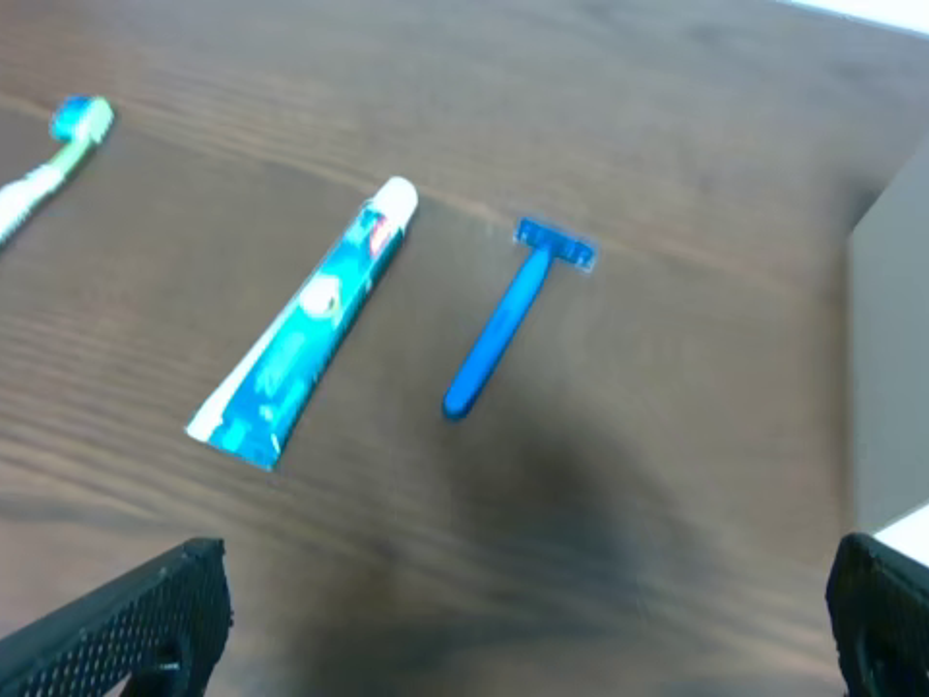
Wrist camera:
Query: How far forward until the jaws are level with the green toothbrush at (x=84, y=115)? A rough figure will do.
Result: About 10 inches.
Query: The green toothbrush at (x=84, y=115) left of the gripper?
Result: Yes.
